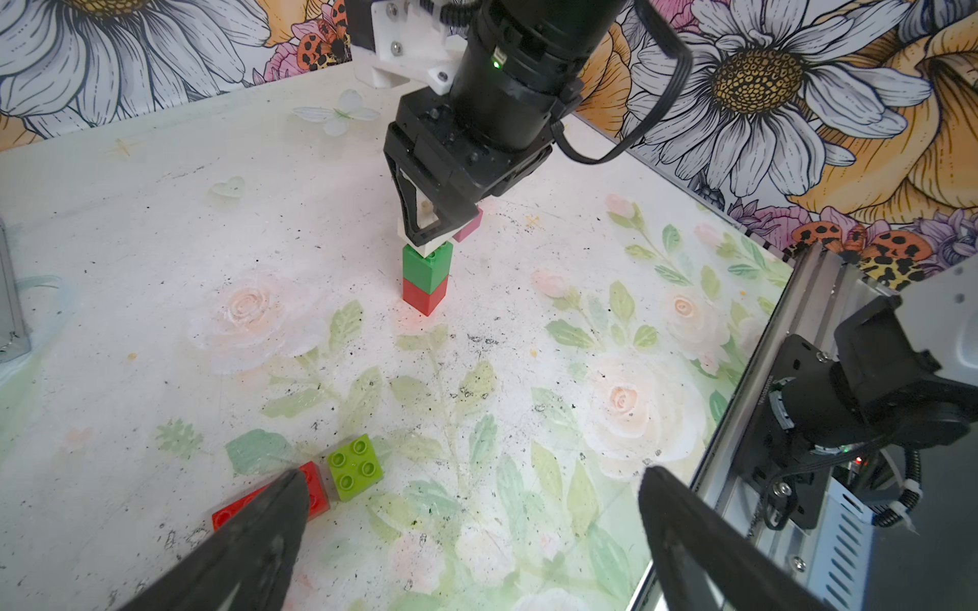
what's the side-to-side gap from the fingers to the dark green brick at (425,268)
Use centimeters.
left 4.5
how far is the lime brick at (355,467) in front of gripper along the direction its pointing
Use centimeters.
10.4
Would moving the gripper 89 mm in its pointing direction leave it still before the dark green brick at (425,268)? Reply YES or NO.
YES
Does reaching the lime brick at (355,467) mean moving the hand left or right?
left
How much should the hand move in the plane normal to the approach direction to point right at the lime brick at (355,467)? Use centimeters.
left 8.8; down 12.5
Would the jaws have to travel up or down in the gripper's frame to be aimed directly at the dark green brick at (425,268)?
down
